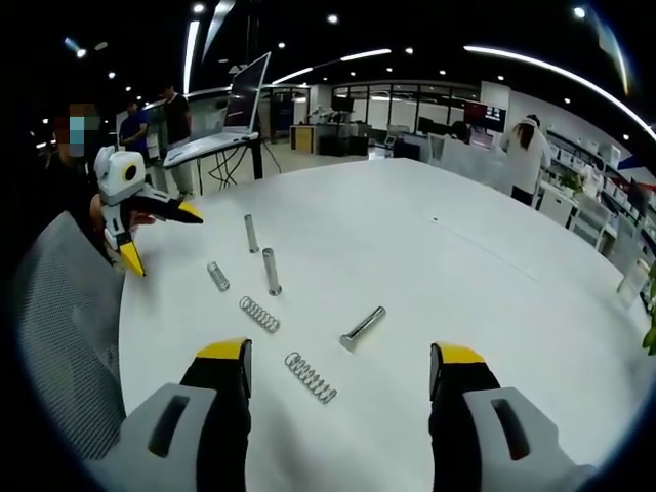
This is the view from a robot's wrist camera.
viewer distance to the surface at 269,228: 0.377m
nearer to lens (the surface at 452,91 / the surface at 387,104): the surface at 452,91
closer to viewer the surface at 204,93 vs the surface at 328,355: the surface at 328,355
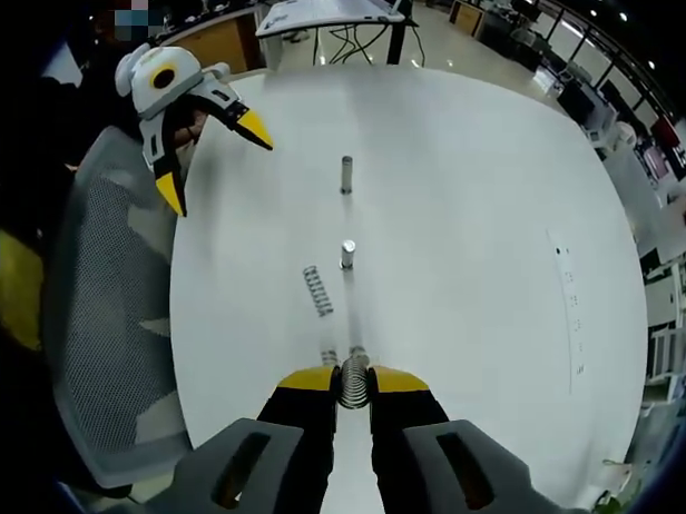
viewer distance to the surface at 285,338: 0.234m
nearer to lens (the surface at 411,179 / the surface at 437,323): the surface at 437,323
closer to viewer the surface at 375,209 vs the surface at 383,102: the surface at 375,209
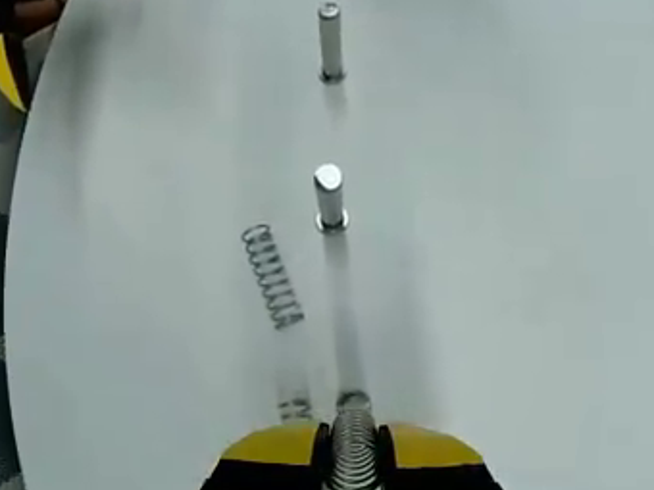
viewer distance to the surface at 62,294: 0.216m
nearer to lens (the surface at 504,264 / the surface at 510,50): the surface at 504,264
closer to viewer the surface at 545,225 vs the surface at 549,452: the surface at 549,452
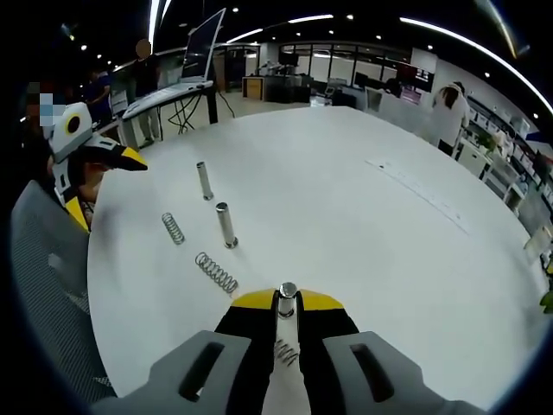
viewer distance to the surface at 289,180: 0.304m
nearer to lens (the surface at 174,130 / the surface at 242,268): the surface at 242,268
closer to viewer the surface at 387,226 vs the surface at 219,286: the surface at 219,286
